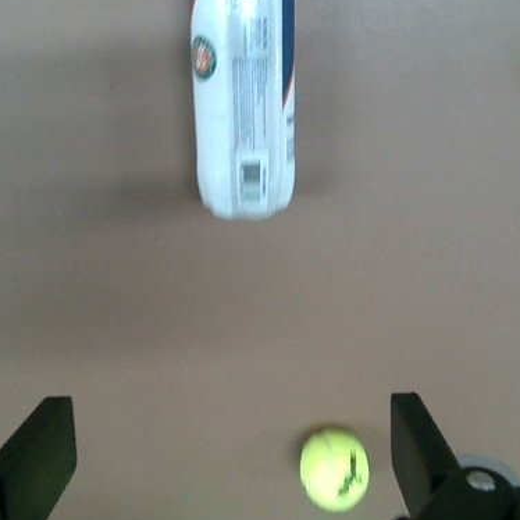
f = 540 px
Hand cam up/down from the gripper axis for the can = up
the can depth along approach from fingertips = 209 millimeters
